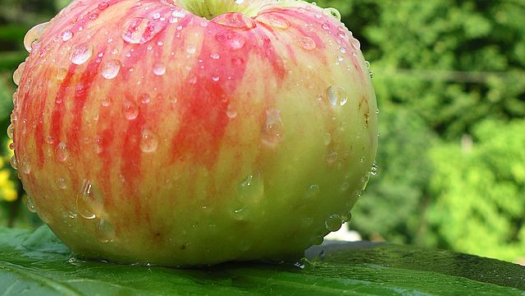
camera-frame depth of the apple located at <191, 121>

About 7.6 in.

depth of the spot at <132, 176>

About 7.6 in.

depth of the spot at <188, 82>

About 7.6 in.

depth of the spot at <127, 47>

About 7.7 in.

